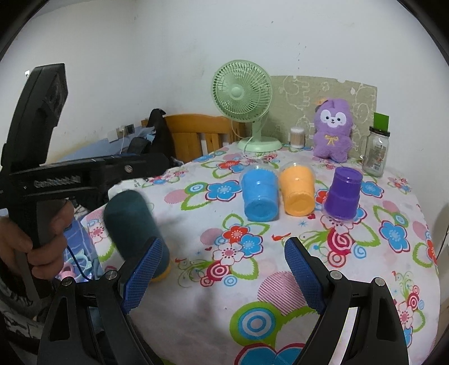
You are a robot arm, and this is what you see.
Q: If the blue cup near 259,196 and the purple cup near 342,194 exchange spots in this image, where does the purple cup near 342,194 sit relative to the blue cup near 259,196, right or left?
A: left
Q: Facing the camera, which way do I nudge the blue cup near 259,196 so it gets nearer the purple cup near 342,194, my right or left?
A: left
